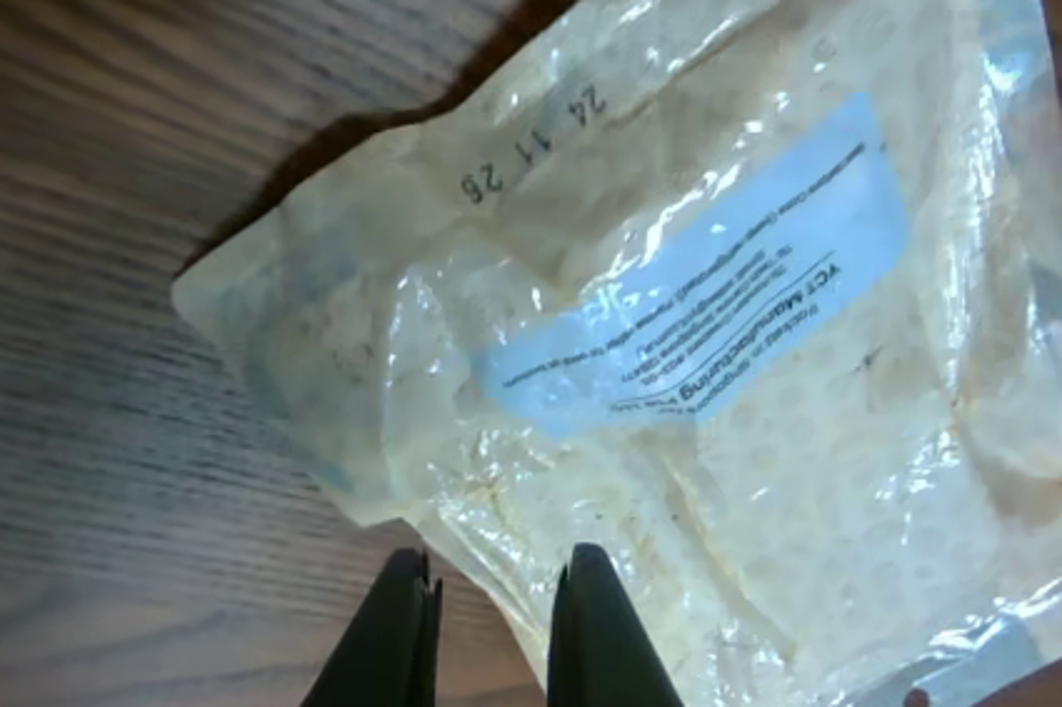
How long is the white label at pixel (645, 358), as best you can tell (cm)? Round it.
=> Roughly 7 cm
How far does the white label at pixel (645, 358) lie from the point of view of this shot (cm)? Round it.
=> Roughly 13 cm
